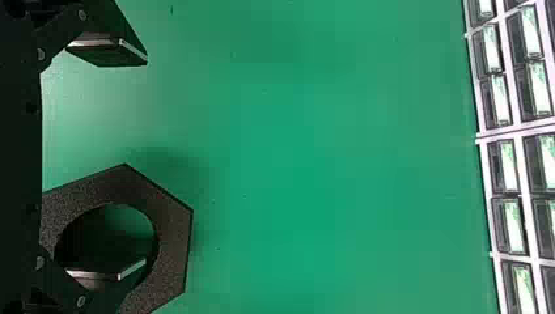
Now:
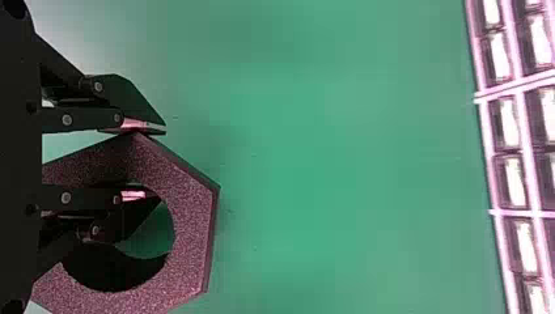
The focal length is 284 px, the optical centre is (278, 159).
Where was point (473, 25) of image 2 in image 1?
[475, 66]
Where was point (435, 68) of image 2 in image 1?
[435, 108]
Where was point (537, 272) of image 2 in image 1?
out of view
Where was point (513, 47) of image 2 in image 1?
[513, 92]
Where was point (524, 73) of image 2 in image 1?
[523, 119]
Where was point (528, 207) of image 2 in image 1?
[526, 253]
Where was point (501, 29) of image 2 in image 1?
[502, 73]
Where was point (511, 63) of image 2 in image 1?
[510, 107]
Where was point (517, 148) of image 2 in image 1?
[516, 192]
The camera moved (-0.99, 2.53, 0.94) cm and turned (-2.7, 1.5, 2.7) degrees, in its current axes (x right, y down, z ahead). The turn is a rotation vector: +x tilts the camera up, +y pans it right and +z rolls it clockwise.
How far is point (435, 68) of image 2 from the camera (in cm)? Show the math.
Match in image 1: (435, 108)
Lens distortion: small
Without the rotation = (435, 108) rotated by (2.7, -1.5, -2.7) degrees = (424, 88)
Shift in y = 88 - 68 = 20 px
Pixels from centre = 88 - 159 = -71 px
Depth = (focal length * move down - pixels from centre * move ahead) / shift = (284 * 2.53 - (-71) * 0.94) / 20 = (718.52 - (-66.74)) / 20 = 785.26 / 20 = 39.3 cm
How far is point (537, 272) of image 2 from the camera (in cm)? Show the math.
Match in image 1: out of view, so can't triangulate
Estimated depth ~ 34.9 cm
